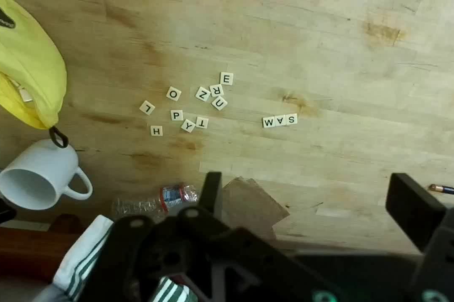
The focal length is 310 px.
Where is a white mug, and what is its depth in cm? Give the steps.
Location: (43, 172)
Edge pixels: (26, 149), (54, 205)
Span in pixels = sqrt((54 - 26)^2 + (205 - 149)^2) = 63 px
Actual span: about 9.5 cm
Distance = focal length * actual span / span in pixels = 310 * 9.5 / 63 = 46.7 cm
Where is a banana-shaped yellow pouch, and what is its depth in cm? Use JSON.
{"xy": [36, 71], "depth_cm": 41.2}
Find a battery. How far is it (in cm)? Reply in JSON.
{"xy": [442, 189], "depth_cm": 60.7}
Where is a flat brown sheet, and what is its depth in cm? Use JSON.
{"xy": [251, 209], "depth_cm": 62.5}
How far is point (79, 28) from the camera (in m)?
0.43
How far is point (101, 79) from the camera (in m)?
0.47
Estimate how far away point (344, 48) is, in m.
0.45
